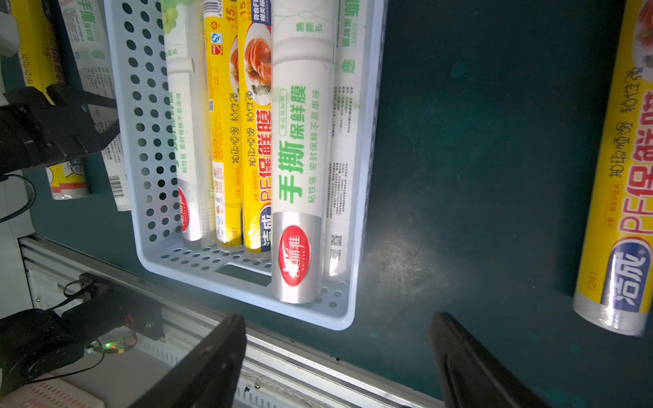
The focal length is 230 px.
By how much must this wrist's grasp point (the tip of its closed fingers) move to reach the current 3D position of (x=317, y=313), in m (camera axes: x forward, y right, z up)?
(0.110, -0.019, -0.044)

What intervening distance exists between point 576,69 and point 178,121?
1.225ft

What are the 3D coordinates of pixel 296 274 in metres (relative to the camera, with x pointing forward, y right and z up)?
(0.196, -0.031, -0.060)

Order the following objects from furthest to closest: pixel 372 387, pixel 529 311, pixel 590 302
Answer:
1. pixel 372 387
2. pixel 529 311
3. pixel 590 302

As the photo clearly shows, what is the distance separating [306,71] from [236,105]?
0.121 m

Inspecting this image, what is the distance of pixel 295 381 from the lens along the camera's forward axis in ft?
1.107

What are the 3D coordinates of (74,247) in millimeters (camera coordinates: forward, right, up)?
(447, -504, -88)

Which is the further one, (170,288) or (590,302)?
(170,288)

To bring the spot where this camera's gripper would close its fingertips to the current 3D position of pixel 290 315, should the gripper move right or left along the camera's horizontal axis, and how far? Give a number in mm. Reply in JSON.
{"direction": "left", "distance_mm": 43}

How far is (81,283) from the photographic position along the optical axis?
1.454 ft

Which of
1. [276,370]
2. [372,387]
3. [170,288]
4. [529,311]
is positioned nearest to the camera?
[529,311]

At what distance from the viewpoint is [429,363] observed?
10.68 inches

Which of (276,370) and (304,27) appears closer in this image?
(304,27)

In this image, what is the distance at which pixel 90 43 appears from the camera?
29.1 cm

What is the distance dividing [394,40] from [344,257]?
0.201 m

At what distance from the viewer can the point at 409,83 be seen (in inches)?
8.80

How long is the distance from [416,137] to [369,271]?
14.9cm

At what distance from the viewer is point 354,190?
213 mm

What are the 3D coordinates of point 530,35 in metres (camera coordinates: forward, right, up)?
(0.190, 0.165, 0.128)

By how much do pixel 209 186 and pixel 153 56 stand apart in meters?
0.138

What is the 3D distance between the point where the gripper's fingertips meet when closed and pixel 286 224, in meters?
0.108

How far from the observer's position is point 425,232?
9.65 inches

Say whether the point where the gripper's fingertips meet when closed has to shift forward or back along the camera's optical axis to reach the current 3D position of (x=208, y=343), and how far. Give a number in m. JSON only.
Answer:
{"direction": "back", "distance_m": 0.020}

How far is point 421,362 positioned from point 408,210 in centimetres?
17.5

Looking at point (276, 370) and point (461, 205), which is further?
point (276, 370)

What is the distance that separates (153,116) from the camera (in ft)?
0.824

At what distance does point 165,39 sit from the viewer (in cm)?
23.8
